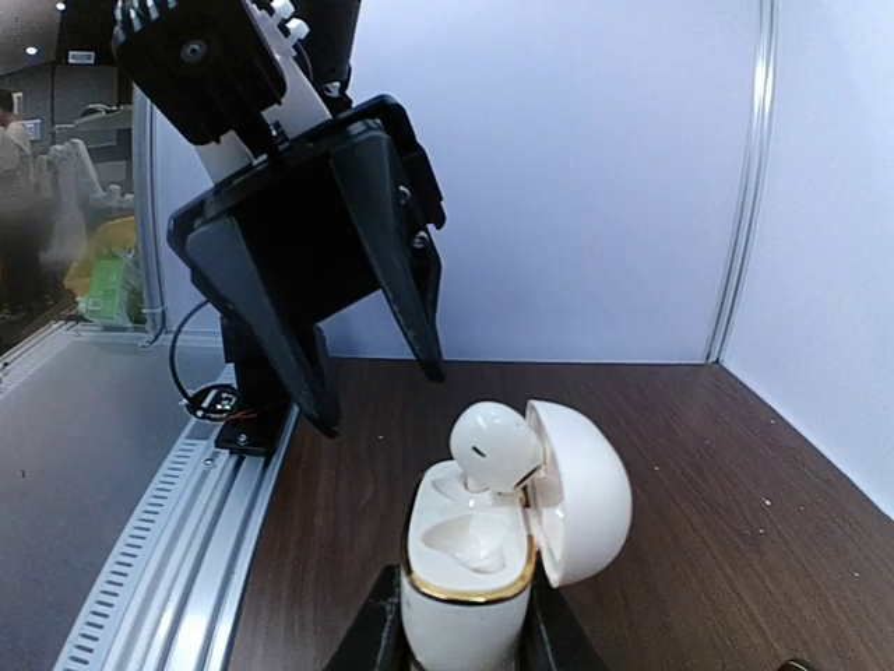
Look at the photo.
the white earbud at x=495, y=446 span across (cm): 1.5
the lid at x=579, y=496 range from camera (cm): 7.4
